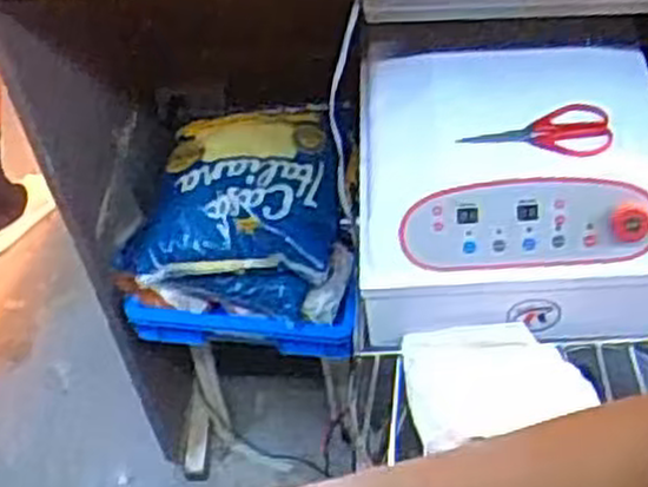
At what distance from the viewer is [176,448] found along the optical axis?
5.870 feet

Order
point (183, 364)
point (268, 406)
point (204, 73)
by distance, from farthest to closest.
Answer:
point (268, 406) > point (183, 364) > point (204, 73)

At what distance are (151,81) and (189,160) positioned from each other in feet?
0.414

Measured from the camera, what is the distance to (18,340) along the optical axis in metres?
2.102

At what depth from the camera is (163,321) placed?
1.437 metres

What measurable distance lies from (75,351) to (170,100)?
0.719m

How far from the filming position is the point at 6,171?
2.169 m

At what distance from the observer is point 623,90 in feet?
3.405

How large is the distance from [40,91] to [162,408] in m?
0.798

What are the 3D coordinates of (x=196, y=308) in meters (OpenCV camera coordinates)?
(-0.194, 0.099, 1.426)

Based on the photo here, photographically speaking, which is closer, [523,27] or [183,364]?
[523,27]

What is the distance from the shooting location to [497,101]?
1.039m

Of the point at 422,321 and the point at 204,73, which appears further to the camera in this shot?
the point at 204,73

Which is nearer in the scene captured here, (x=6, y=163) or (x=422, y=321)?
(x=422, y=321)

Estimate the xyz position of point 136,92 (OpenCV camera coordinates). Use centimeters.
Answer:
(-28.5, -22.9, 141.9)

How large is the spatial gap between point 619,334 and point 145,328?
731mm

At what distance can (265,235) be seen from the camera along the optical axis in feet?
4.438

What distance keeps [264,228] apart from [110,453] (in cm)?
73.2

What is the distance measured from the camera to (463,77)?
108.8 cm

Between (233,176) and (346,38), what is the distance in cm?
38.5

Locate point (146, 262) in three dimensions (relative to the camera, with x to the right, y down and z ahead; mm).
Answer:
(-255, 27, 1349)

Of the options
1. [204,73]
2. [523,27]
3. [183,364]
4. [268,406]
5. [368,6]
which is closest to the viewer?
[368,6]

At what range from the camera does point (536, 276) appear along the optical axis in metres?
1.010
